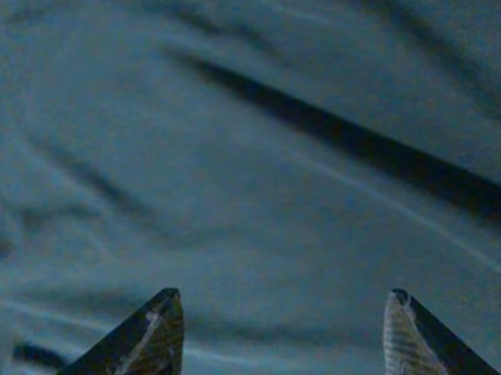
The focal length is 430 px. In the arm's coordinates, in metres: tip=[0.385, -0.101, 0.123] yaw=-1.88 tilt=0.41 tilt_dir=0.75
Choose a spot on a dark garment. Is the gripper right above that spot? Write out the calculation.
Dark garment: pixel (284, 121)
Going straight down, the gripper lands at: (381, 178)
Gap right in the image ≈ -0.053 m
Gap up in the image ≈ 0.026 m
Image right, in the arm's axes = (cos(yaw), sin(yaw)) = (cos(-1.88), sin(-1.88)) = (-0.304, -0.953)
Image up, in the arm's axes = (-sin(yaw), cos(yaw)) = (0.953, -0.304)
Move = gap right × image right + gap up × image up = -0.053 × (-0.304, -0.953) + 0.026 × (0.953, -0.304) = (0.041, 0.043) m
New position = tip + move = (0.385, -0.101) + (0.041, 0.043) = (0.426, -0.058) m
Length of the move = √(0.041² + 0.043²) = 0.059 m
Lined up (within 0.02 m)? 0.059 ≥ 0.02, so no
